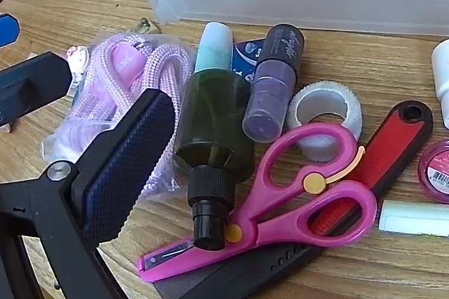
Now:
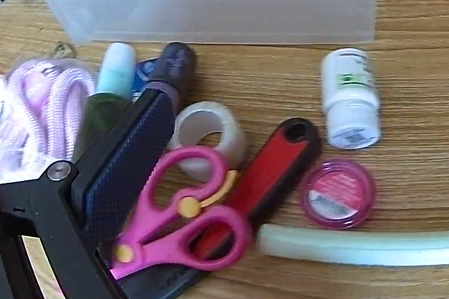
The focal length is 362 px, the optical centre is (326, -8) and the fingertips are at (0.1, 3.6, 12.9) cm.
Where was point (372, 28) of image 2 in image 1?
out of view
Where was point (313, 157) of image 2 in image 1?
[426, 138]
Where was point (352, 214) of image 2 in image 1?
out of view
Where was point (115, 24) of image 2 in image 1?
[205, 4]
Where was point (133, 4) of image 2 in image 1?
out of view
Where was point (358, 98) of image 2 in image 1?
out of view
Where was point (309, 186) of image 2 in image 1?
[427, 164]
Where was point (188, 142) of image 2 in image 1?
[304, 121]
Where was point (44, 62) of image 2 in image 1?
[135, 36]
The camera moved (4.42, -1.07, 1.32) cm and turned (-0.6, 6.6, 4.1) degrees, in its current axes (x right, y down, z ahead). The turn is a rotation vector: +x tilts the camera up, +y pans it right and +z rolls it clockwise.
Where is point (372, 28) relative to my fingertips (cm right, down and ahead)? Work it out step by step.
Match in image 1: out of view, so can't triangulate
Depth ≈ 22.5 cm
Right of the camera = (x - centre x) · depth / focal length = (372 - 326) · 22.5 / 362 = 2.9 cm
Down from the camera = (y - centre y) · depth / focal length = (28 - (-8)) · 22.5 / 362 = 2.2 cm
Offset = (right, down, depth) - fingertips = (2.9, 2.2, 22.5) - (0.1, 3.6, 12.9) = (2.8, -1.4, 9.6) cm
Would closing now pinch that exact spot? no
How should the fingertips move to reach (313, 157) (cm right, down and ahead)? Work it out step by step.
Match in image 1: (426, 138)
Lens distortion: too large to triangulate
Depth ≈ 16.8 cm
Right of the camera ≈ -0.6 cm
Down from the camera ≈ 8.2 cm
Offset = (right, down, depth) - fingertips = (-0.6, 8.2, 16.8) - (0.1, 3.6, 12.9) = (-0.7, 4.6, 3.9) cm
Would closing now pinch that exact spot? no
